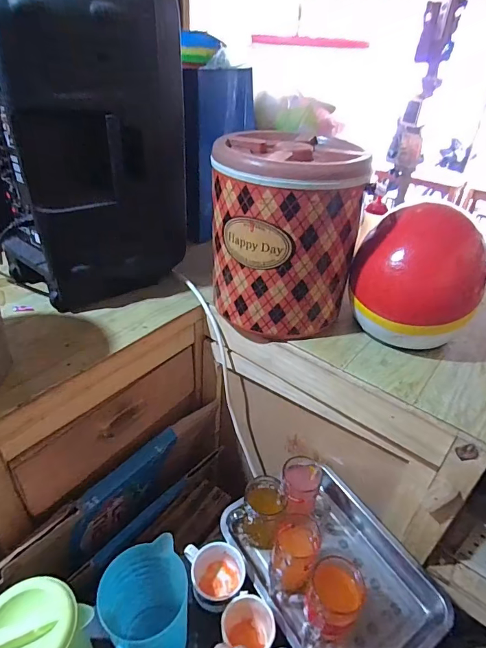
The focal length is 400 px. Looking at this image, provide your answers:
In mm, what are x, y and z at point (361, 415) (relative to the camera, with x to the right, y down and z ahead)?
(204, 158, 691)

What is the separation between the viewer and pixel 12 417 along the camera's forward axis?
592 millimetres

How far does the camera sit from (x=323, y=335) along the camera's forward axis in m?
0.840

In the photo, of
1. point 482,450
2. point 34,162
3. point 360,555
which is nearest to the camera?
point 482,450

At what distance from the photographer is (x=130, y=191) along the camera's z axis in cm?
72.3

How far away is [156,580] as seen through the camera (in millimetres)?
570

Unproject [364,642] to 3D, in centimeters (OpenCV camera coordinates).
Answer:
(19.0, 49.9, 62.3)

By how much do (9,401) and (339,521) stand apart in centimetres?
62.0

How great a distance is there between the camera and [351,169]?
602 millimetres

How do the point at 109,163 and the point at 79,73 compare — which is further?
the point at 109,163

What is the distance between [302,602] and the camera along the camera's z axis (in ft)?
2.160

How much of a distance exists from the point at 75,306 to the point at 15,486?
0.335m

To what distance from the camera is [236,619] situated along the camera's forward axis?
0.630 m

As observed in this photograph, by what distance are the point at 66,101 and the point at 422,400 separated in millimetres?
736

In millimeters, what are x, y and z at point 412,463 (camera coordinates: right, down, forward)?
(295, 243, 696)

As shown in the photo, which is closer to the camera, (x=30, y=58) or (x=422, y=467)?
(x=30, y=58)

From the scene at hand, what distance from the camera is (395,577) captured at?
70.4 centimetres

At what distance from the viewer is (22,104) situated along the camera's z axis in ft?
1.996

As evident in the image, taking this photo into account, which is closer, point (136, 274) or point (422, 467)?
point (422, 467)

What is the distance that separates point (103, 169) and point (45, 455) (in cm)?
49.6

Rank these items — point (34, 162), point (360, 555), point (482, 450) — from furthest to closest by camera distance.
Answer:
point (360, 555) → point (34, 162) → point (482, 450)

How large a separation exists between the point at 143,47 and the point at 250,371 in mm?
600

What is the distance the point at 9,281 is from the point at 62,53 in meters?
0.495
